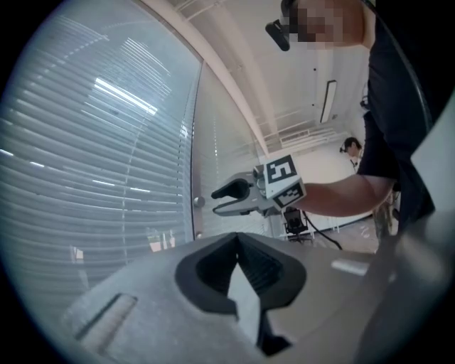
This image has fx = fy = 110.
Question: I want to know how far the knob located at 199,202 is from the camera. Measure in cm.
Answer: Roughly 31 centimeters

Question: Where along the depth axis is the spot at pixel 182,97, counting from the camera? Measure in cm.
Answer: Roughly 38 centimeters

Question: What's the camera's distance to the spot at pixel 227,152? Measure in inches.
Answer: Roughly 25 inches

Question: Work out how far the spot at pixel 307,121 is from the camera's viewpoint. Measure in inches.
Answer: Roughly 96 inches

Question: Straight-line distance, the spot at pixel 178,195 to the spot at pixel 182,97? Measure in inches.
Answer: Roughly 17 inches

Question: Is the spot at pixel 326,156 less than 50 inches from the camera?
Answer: No

